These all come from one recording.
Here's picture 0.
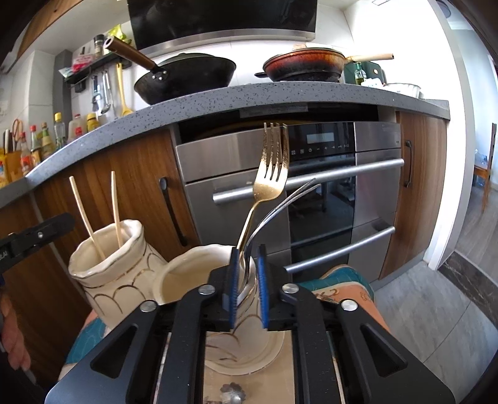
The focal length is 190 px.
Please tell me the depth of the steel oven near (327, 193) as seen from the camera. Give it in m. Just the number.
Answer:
0.425
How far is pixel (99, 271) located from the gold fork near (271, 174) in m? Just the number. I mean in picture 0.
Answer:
0.146
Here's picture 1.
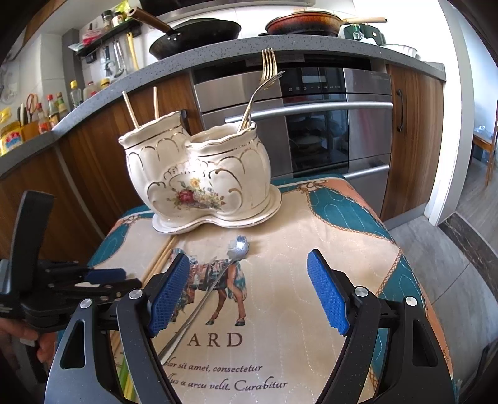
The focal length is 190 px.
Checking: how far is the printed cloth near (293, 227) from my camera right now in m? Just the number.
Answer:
0.221
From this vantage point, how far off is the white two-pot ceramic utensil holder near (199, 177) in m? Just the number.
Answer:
0.192
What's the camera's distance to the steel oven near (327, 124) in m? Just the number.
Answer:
0.461
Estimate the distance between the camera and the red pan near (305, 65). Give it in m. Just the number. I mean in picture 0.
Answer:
0.481
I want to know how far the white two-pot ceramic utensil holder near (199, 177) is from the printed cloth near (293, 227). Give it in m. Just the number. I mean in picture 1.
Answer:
0.121
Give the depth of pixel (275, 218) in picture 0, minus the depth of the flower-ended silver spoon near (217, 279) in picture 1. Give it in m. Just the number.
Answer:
0.239
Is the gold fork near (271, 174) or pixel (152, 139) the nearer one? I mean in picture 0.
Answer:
gold fork near (271, 174)
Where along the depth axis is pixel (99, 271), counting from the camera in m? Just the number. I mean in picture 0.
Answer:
0.095
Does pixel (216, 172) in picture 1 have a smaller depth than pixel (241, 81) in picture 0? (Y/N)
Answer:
Y
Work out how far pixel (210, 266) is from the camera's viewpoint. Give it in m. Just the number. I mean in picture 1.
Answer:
0.200
